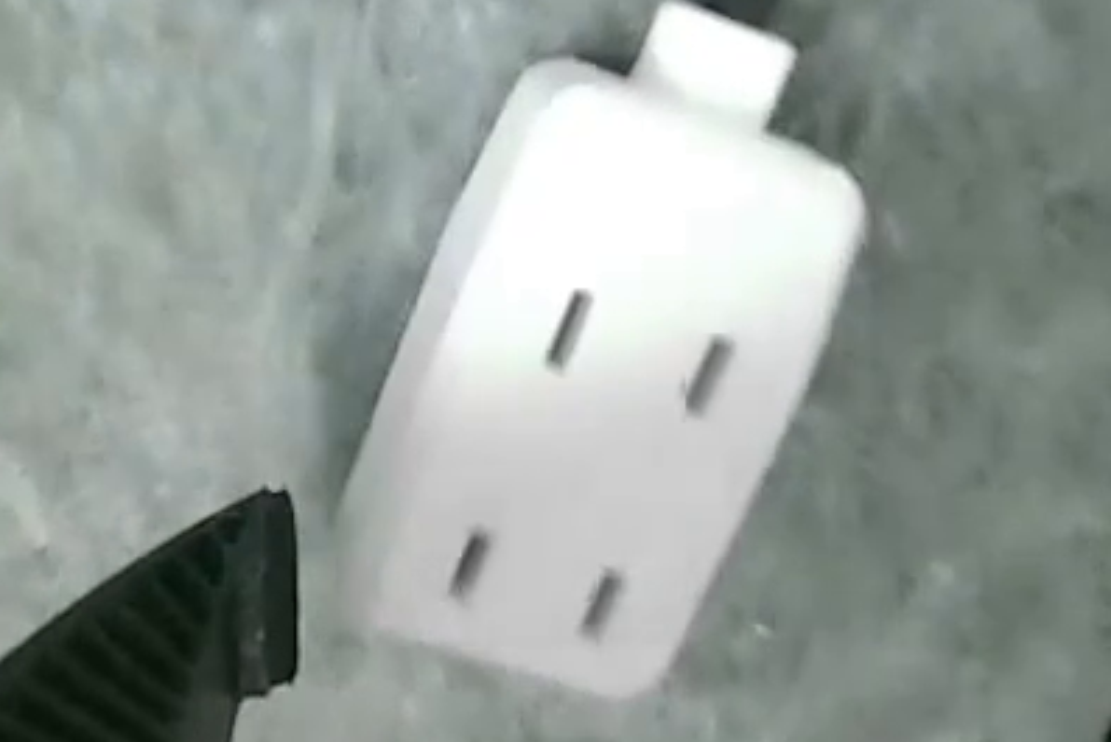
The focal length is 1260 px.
Question: is the white two-prong plug at 617,331 over 1.5 cm wide
Yes or no?
Answer: yes

Question: what is distance of the white two-prong plug at 617,331 to the camera
[centimetres]
Answer: 10.5 cm

Question: Can you estimate how long the white two-prong plug at 617,331 is? [centimetres]
Answer: 6.0 cm

